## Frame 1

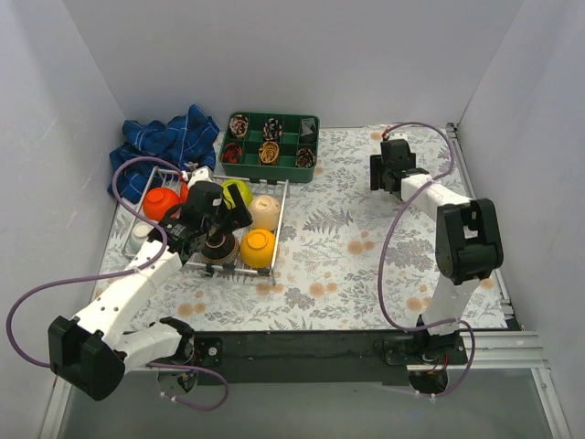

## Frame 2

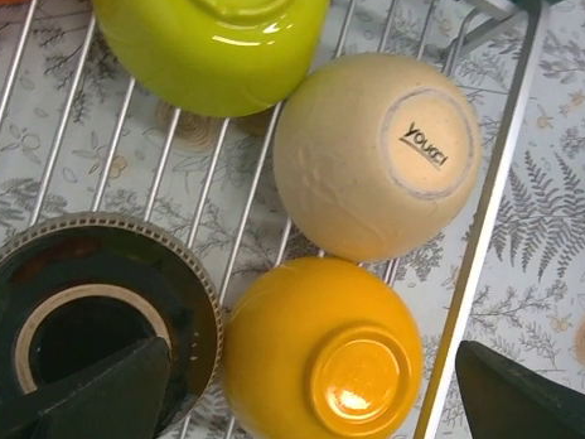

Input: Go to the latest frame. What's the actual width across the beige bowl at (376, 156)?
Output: roughly 101 mm
